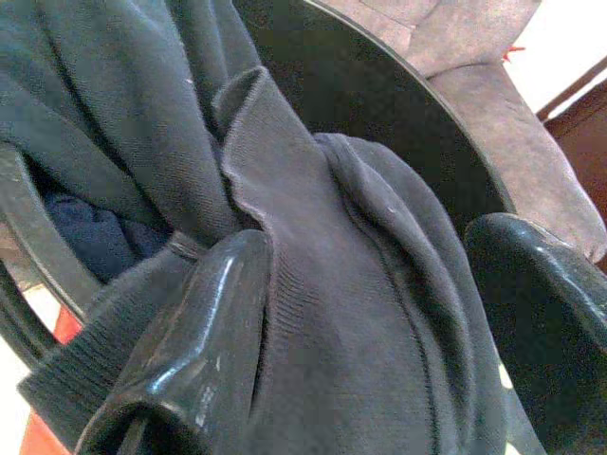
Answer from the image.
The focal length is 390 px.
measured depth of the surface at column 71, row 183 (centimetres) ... 12
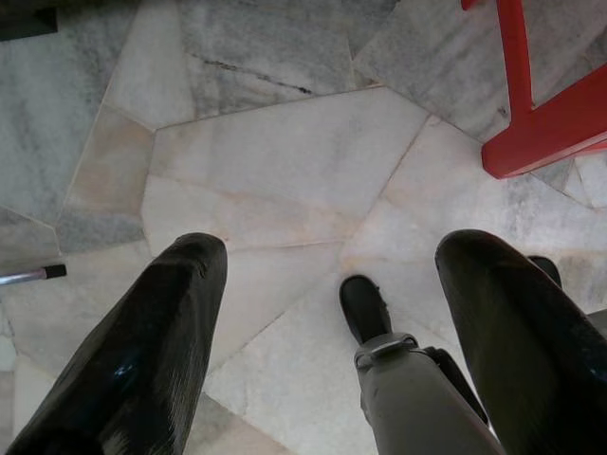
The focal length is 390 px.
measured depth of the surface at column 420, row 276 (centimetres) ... 65
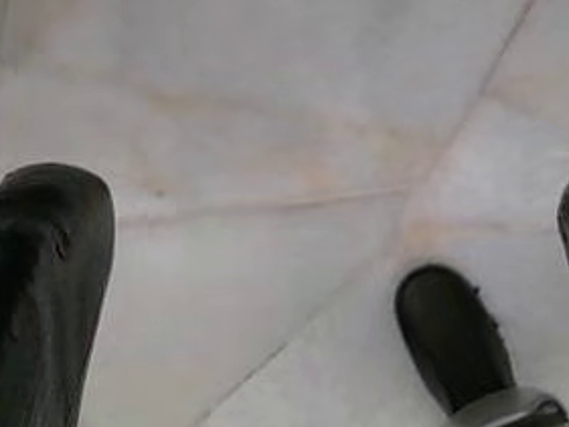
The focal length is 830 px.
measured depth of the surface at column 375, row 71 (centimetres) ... 65
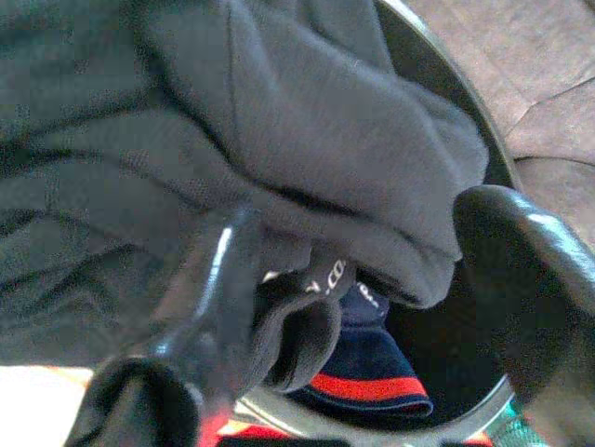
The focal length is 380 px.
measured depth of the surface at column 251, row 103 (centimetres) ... 11
